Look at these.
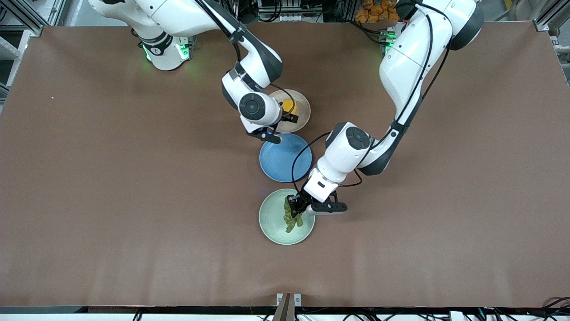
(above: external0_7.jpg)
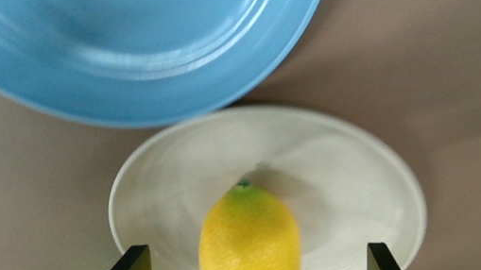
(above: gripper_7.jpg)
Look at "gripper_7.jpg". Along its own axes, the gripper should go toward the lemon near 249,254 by 0.3 inches to the left and 0.6 inches down.
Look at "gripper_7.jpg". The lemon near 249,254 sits 7.5 inches from the camera.
